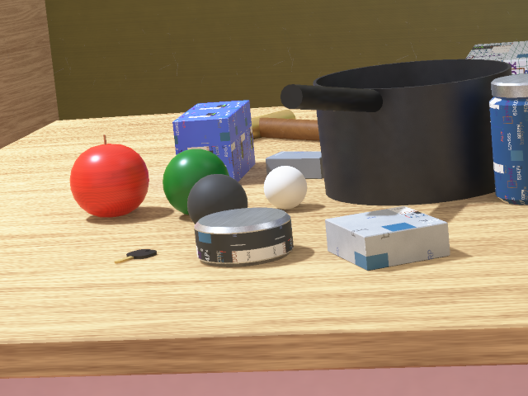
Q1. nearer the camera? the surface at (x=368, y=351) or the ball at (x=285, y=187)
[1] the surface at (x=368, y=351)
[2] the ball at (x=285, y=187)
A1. 1

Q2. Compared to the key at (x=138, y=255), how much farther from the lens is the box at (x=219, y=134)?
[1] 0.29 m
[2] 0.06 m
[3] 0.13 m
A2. 1

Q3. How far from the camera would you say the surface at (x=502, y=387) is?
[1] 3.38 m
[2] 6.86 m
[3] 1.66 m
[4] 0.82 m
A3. 1

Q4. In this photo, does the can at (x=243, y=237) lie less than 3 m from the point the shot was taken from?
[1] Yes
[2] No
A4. 1

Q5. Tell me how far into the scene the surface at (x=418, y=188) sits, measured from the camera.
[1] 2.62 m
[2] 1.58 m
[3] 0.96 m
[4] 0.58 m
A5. 2

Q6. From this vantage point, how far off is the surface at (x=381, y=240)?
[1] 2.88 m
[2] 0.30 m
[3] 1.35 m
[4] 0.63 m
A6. 3

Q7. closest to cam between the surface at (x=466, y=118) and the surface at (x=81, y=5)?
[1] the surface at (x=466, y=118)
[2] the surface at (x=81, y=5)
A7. 1

